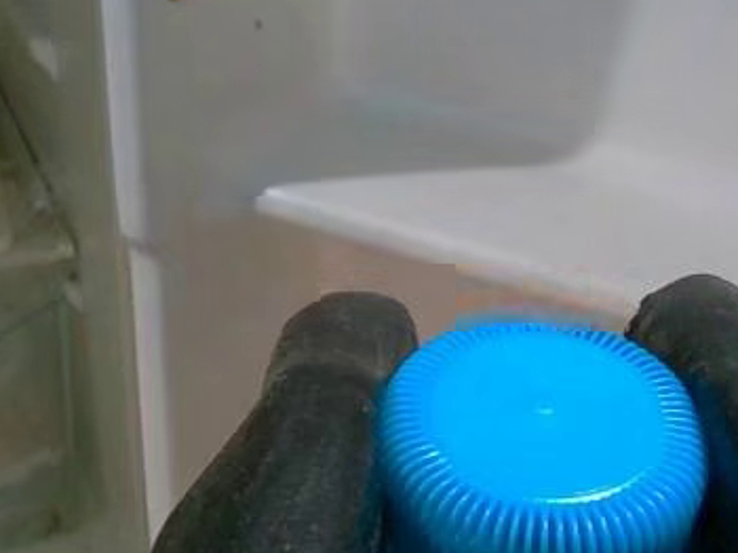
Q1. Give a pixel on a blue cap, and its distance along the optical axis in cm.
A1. [540, 484], 6.8 cm

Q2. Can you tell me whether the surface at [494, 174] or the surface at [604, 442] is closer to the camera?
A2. the surface at [604, 442]

